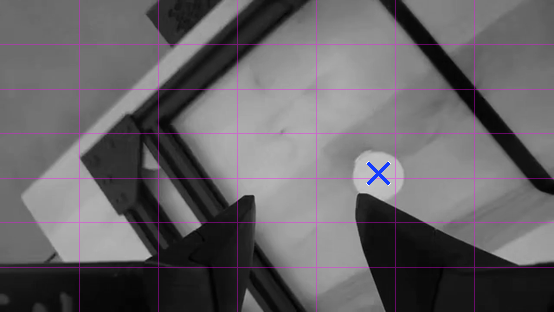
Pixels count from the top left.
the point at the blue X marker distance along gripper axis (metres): 0.04
